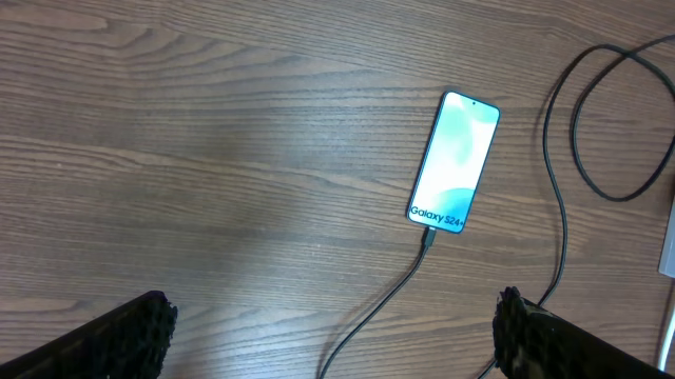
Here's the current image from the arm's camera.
Operator: What is the current distance between the fingertips and the phone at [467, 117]? Report lengths in meters.
Robot: 0.359
